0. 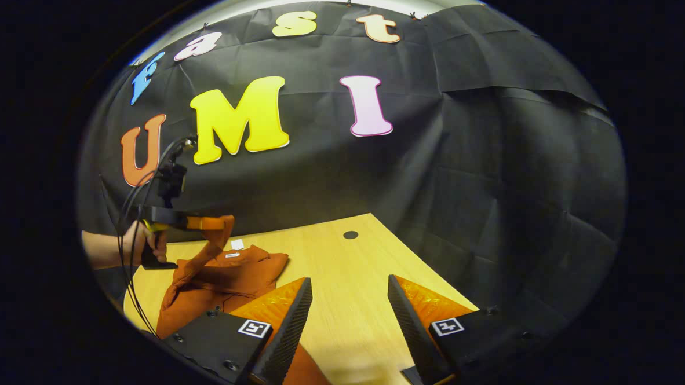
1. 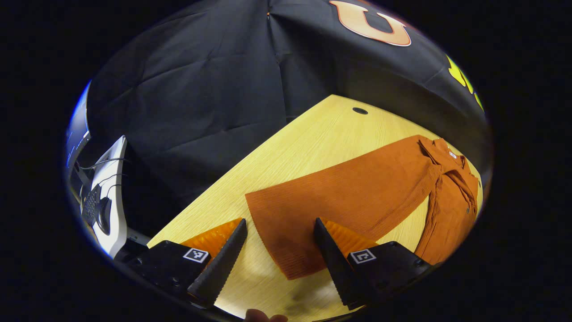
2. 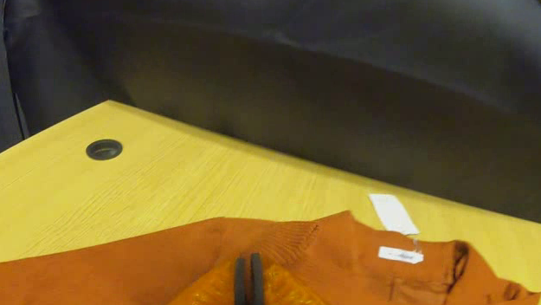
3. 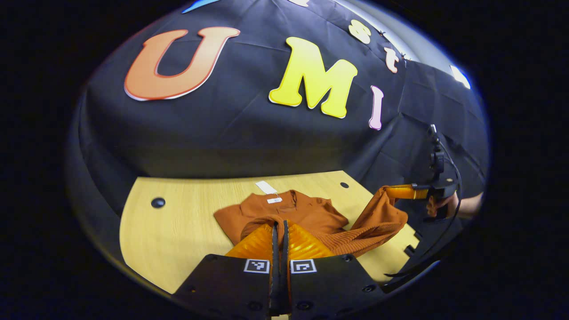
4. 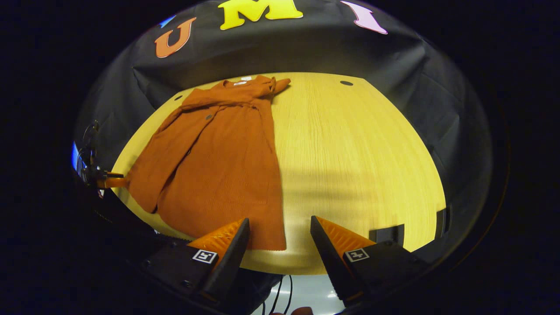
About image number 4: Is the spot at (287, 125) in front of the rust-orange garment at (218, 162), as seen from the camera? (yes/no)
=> No.
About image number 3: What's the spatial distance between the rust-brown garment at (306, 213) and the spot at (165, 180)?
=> It's about 54.1 centimeters.
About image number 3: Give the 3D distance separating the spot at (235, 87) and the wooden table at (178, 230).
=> Roughly 47.7 centimeters in a straight line.
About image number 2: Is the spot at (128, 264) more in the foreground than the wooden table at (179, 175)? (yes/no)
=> Yes.
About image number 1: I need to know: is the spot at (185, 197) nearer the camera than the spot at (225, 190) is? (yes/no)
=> No.
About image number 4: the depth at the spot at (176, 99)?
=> Roughly 50.2 centimeters.
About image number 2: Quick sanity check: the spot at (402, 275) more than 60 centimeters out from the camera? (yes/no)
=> No.
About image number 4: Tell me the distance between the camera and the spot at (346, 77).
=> It's about 47.3 centimeters away.
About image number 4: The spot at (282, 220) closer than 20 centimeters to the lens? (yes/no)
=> Yes.
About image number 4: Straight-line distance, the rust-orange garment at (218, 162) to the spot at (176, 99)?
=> I'd say 62.9 centimeters.
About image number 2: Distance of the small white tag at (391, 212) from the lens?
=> About 32.3 centimeters.
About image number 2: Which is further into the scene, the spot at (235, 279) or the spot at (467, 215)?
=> I'd go with the spot at (467, 215).
